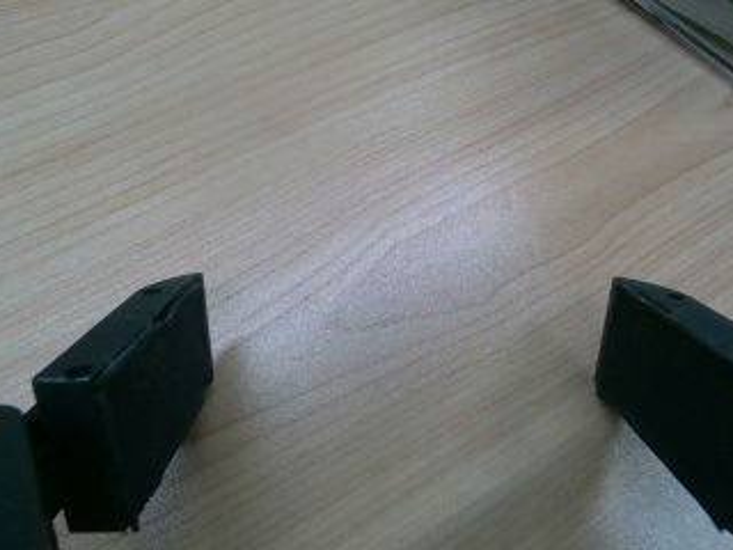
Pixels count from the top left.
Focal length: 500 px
What's the range from the camera to the spot at pixel (383,200)? In cm, please. Answer in a sentence. The range from the camera to the spot at pixel (383,200) is 12.7 centimetres.
Any idea how far the spot at pixel (383,200) is from the spot at pixel (108,319)? In cm, please. Answer in a sentence. The actual distance between the spot at pixel (383,200) and the spot at pixel (108,319) is close to 7.3 centimetres.
The spot at pixel (1,143) is less than 8 centimetres from camera, true? no
how far the spot at pixel (429,159) from the spot at pixel (99,415)
In cm, please. Answer in a sentence. Going straight from the spot at pixel (429,159) to the spot at pixel (99,415) covers 10.1 centimetres.
Quick one: depth of the spot at pixel (108,319)? In cm, please. Answer in a sentence. In camera coordinates, the spot at pixel (108,319) has a depth of 7.4 centimetres.
Tell me the distance from the camera to the spot at pixel (429,159). In cm, please. Answer in a sentence. The estimated depth of the spot at pixel (429,159) from the camera is 13.3 centimetres.
